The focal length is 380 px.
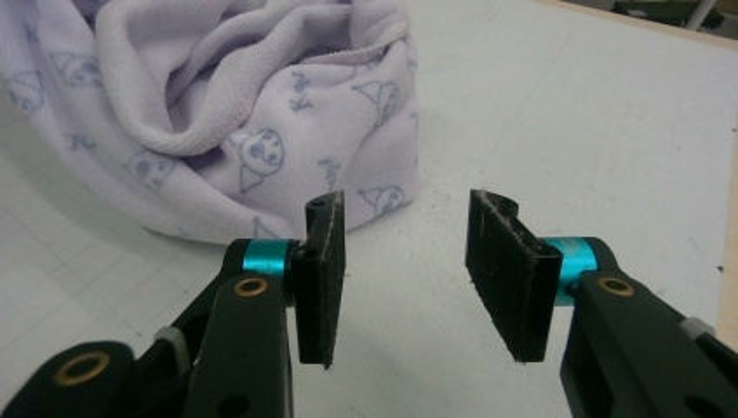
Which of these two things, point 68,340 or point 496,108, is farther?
point 496,108

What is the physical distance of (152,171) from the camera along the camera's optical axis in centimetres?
15.4

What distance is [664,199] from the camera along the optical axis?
0.204 metres

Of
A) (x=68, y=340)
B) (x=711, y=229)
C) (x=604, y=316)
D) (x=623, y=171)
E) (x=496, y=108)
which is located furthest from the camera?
(x=496, y=108)

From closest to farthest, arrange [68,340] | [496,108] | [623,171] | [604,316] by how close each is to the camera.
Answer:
1. [604,316]
2. [68,340]
3. [623,171]
4. [496,108]

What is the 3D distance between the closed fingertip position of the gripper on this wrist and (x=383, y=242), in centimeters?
7.3

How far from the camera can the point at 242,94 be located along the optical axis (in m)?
0.154

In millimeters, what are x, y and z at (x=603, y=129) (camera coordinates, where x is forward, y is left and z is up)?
(243, -152, 51)

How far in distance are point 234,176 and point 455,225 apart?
10.8 centimetres

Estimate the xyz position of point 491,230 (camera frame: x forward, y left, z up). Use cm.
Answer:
(9.2, -3.0, -0.5)

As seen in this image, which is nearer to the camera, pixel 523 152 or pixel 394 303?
pixel 394 303

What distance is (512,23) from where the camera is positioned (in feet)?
1.130

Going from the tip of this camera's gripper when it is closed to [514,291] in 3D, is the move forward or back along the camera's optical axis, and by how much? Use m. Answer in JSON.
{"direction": "back", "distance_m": 0.032}

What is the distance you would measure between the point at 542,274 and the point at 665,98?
27.9 cm

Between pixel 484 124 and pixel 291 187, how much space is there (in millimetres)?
147

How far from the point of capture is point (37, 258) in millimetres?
177

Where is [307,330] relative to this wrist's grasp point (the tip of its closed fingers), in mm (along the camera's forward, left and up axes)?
(-39, 21, -17)

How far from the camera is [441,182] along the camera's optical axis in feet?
0.693

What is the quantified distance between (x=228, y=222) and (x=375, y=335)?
76mm

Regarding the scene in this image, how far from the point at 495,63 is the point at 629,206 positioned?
0.153m

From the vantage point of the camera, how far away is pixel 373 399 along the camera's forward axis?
0.455 feet

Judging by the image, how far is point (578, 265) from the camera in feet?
0.250

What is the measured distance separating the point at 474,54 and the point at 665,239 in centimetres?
19.4

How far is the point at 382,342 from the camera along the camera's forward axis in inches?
6.00

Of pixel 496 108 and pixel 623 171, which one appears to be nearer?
pixel 623 171

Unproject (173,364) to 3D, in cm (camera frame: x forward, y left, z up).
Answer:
(6.4, 3.3, -2.7)

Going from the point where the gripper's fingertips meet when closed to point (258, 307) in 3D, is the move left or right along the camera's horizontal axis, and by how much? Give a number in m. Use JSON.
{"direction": "left", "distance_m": 0.027}
